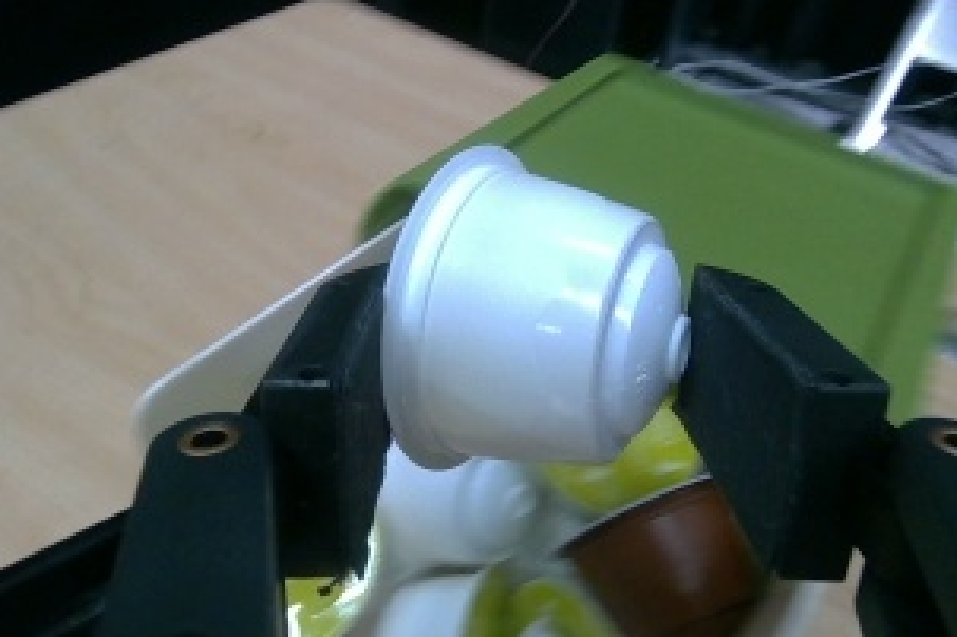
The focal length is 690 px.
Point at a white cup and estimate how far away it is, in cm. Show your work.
Location: (533, 321)
Endpoints: (388, 307), (679, 307)
Size in the image = 679 - 388 = 291 px
Physical size: about 4.1 cm
Distance = focal length * physical size / size in the image = 690 * 4.1 / 291 = 9.7 cm
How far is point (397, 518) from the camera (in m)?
0.193
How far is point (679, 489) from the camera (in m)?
0.168
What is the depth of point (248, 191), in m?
0.397
